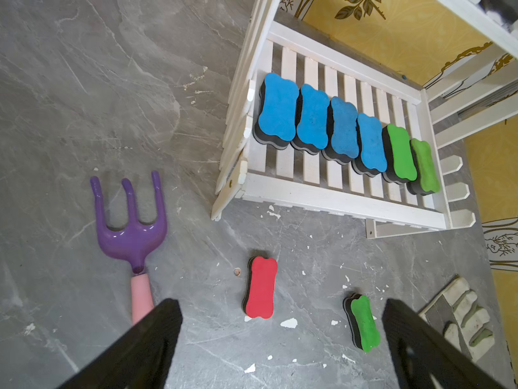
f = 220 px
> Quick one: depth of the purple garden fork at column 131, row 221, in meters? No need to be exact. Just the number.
0.27
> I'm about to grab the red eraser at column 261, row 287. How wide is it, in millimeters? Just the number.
38
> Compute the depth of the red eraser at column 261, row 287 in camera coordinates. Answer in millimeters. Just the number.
289
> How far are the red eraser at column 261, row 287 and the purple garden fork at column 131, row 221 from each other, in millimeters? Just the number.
181
